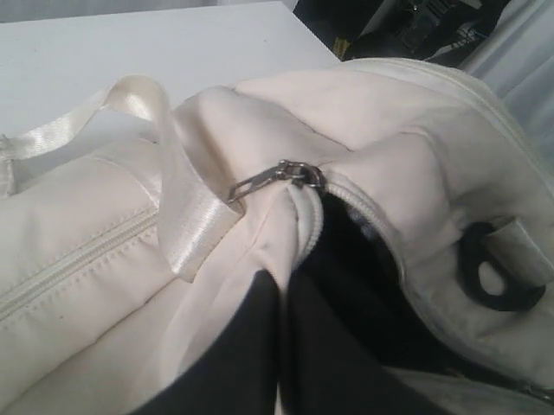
1. How far off is the spot at pixel 467,65 from whoever took this picture? Say it as you would aloud.
One thousand nine hundred eighty millimetres
2. Could you estimate how far the spot at pixel 119,25 is from the camera? Say it as you would aloud.
Four hundred forty-three millimetres
3. How far off is the spot at pixel 169,48 from the spot at pixel 83,35? Say it as you would aloud.
Eighty-three millimetres
